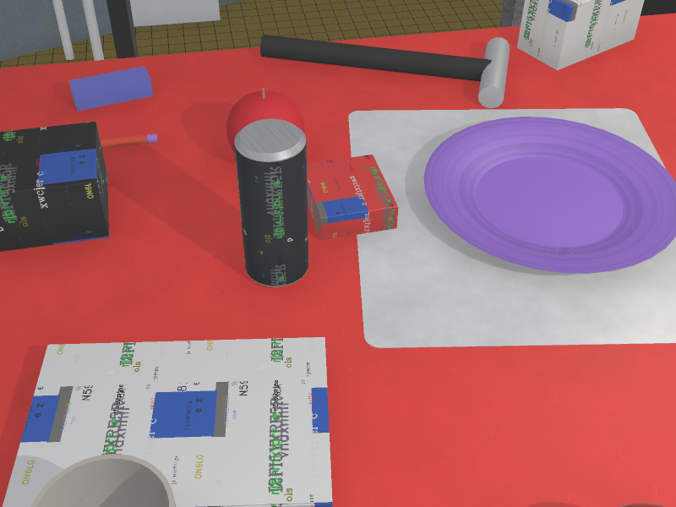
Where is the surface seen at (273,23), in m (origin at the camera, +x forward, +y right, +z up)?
(3.044, -0.233, 0.829)

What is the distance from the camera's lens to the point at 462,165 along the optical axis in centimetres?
80.7

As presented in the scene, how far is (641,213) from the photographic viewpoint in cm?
75.8

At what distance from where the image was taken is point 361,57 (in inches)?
37.19

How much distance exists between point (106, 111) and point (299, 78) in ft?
0.70

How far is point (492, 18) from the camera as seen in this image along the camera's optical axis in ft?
10.13

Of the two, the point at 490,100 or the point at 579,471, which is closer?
the point at 579,471

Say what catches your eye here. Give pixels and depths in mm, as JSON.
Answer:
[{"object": "hammer", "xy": [402, 62], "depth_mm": 938}, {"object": "can", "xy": [273, 201], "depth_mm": 632}]

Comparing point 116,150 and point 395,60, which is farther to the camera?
point 395,60

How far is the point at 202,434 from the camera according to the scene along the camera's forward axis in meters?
0.56

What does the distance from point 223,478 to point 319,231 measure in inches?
10.31

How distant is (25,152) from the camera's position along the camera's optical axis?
2.395ft

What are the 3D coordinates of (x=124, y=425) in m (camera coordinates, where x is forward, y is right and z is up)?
(0.570, -0.144, -0.116)

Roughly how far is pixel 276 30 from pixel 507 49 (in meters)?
2.16

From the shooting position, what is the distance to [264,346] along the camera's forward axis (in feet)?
2.05

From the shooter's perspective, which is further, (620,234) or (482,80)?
(482,80)

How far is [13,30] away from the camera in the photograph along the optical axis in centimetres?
278.7

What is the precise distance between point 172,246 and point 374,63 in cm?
34.8
